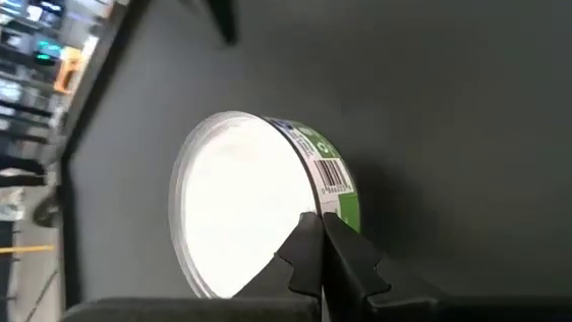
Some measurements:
Q1. What's the camera depth reading for the point at (311, 205)? No need to be exact.
A1. ~111 mm.

Q2. What's the distance to the point at (349, 165) from the camera position? No need to be exact.
A2. ~168 mm.

Q3. So which is further, the point at (62, 53) or the point at (136, 139)?
A3. The point at (62, 53).

Q4. Which lies at the greater depth: the point at (135, 146) or the point at (551, 146)?
A4. The point at (135, 146).

Q5. Guess how far the point at (457, 114) is from the lens. No need to be exact.
A5. ~135 mm.

Q6. Please estimate how far the point at (551, 146) lies from the point at (135, 146). No need to be exact.
A6. ~363 mm.

